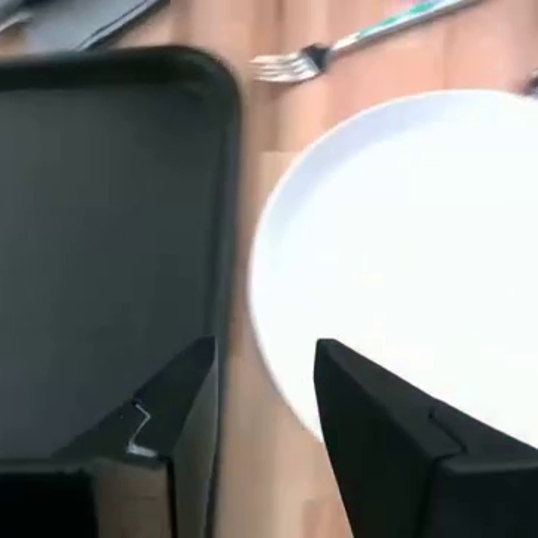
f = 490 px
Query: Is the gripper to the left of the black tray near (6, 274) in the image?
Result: No
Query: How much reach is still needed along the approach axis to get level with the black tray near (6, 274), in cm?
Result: 23.7 centimetres
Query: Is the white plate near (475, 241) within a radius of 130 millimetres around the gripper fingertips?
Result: No
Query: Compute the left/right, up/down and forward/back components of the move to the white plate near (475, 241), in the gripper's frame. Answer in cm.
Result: Right by 15.1 centimetres, down by 3.0 centimetres, forward by 20.2 centimetres
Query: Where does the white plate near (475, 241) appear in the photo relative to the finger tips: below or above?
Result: Above
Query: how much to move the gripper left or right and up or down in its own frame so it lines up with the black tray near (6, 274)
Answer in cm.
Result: Left by 17.0 centimetres, down by 6.6 centimetres
